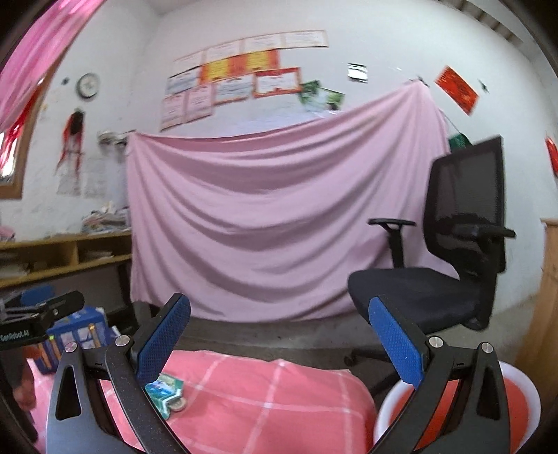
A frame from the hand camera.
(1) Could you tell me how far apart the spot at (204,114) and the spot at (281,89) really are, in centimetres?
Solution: Close to 47.1 centimetres.
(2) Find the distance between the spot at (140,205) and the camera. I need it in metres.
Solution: 1.049 metres or so.
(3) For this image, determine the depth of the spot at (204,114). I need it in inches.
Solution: 42.8 inches from the camera.
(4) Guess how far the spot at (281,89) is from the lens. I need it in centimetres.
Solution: 100.4 centimetres, roughly.
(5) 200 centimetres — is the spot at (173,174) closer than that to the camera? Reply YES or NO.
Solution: YES
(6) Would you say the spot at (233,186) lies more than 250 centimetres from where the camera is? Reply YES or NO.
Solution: NO
